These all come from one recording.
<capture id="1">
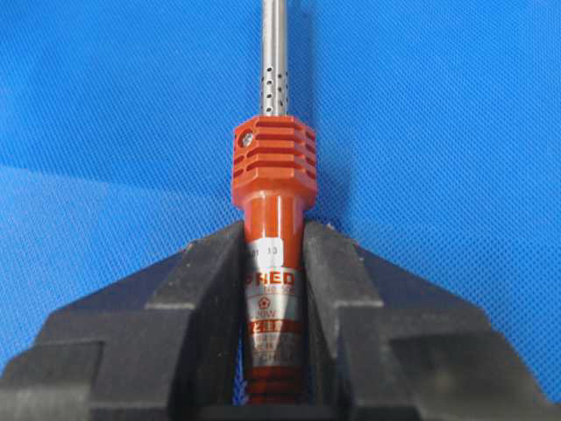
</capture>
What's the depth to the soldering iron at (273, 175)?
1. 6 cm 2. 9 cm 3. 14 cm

3

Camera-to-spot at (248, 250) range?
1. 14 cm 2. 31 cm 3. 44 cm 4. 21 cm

1

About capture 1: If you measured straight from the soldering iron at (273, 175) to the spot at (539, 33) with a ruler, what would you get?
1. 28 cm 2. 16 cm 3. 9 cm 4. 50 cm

3

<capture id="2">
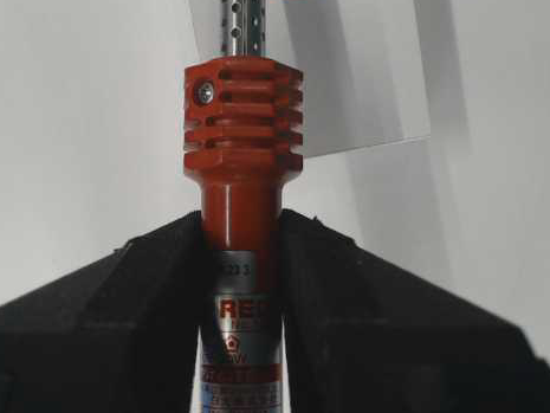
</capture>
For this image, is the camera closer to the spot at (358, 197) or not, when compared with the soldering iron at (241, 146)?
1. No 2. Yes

1

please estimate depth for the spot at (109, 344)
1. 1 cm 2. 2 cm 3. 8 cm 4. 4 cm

3

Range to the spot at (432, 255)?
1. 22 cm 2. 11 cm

1

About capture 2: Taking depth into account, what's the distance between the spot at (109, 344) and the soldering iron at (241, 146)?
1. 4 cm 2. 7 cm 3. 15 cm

2

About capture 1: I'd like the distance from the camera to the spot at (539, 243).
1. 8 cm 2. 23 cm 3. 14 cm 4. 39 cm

3

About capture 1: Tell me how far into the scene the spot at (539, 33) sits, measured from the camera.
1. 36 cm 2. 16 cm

2

